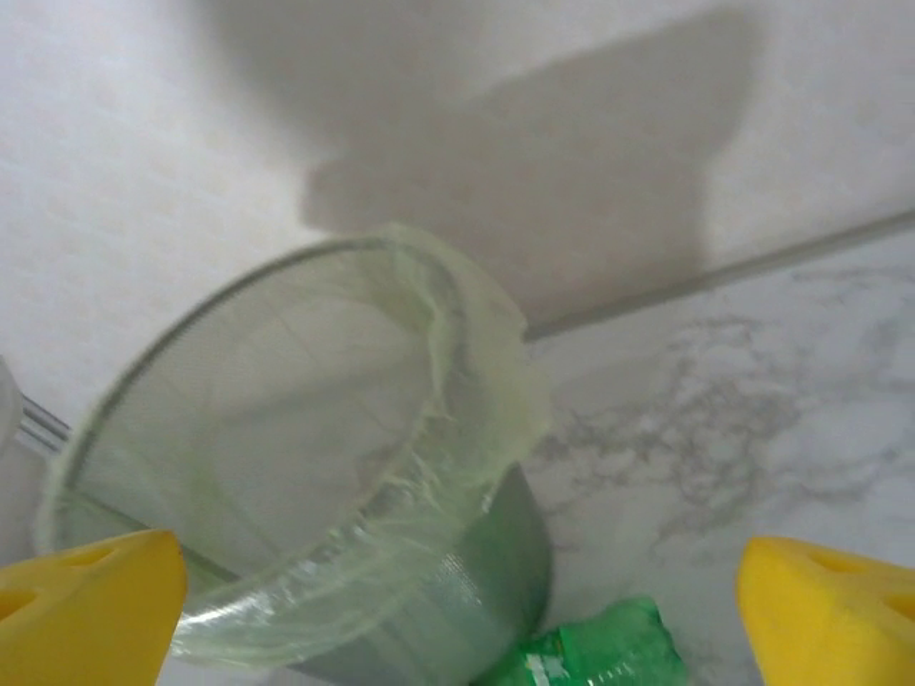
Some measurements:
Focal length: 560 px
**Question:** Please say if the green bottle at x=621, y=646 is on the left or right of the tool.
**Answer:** right

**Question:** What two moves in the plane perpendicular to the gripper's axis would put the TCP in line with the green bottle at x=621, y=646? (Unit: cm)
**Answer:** right: 10.6 cm, down: 26.1 cm

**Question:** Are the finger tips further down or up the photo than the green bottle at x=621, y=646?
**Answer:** up

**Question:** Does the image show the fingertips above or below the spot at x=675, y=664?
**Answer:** above

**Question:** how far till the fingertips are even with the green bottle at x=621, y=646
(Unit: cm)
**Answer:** 18.4 cm

